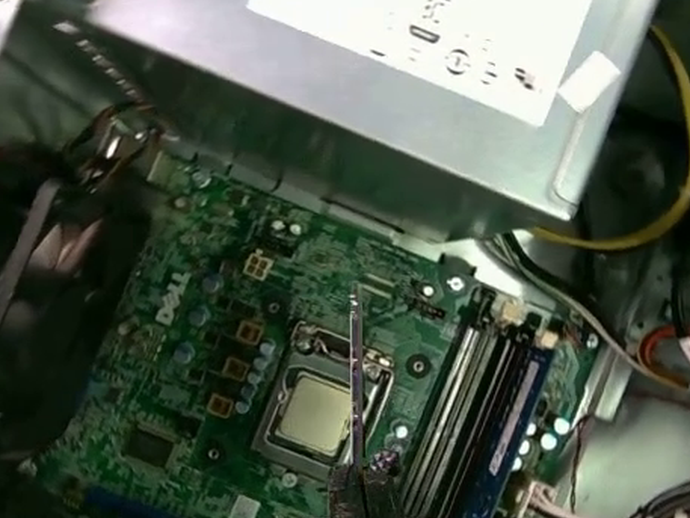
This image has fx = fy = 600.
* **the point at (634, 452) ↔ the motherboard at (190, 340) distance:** 23 cm
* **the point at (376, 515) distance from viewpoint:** 12 cm
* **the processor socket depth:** 28 cm
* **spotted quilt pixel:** No spotted quilt visible
